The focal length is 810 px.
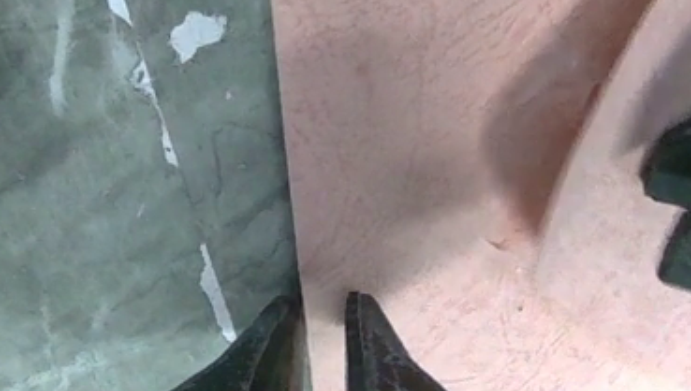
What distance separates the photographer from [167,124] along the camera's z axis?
0.124 meters

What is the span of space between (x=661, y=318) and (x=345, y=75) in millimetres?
104

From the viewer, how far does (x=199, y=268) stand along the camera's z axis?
141mm

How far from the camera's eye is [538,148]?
0.146 metres

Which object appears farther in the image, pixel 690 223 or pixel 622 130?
pixel 622 130

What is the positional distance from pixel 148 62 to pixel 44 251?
3.7 cm

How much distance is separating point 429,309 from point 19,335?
3.00 inches

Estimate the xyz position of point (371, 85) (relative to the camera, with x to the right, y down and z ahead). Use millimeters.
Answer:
(4, -18, 129)

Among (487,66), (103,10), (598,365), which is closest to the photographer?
(103,10)

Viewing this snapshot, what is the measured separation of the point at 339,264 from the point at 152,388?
0.141 ft

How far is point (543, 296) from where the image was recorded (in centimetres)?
16.9

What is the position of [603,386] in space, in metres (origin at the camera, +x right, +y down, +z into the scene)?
(0.063, 0.046, 0.194)

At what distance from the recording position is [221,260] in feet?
0.463

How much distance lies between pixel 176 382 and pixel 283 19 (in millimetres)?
74

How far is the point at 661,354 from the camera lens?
0.631 feet

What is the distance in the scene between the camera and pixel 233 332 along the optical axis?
0.151 metres

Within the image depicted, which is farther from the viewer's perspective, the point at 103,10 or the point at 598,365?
the point at 598,365

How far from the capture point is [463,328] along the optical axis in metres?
0.167

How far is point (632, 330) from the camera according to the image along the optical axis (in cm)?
18.3

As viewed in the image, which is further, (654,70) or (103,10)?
(654,70)

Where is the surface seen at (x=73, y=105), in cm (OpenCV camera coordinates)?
(-3.9, -1.3, 11.8)

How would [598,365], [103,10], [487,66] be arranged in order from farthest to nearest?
[598,365] > [487,66] > [103,10]
